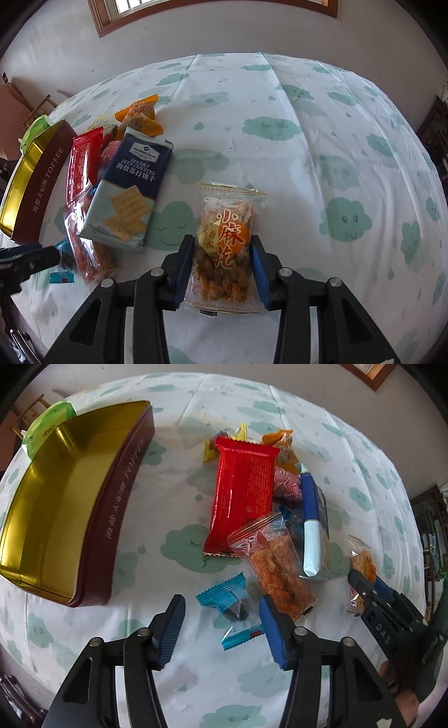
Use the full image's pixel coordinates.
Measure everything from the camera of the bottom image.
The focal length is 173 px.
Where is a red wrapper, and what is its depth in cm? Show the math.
Location: (244, 495)
Edge pixels: (214, 496), (272, 502)
Size in pixels = sqrt((272 - 214)**2 + (502 - 496)**2) = 58 px
Real size ~ 5.1 cm
Distance from the camera = focal length * real size / size in pixels = 173 * 5.1 / 58 = 15.2 cm
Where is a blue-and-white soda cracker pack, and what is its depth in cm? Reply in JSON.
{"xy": [313, 521], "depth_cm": 13.7}
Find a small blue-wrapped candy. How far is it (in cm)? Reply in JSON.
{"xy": [228, 602], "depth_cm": 12.3}
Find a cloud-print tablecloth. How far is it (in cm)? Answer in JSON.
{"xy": [168, 499], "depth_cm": 15.9}
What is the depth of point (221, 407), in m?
0.21
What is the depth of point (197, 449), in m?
0.18
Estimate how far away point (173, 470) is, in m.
0.17
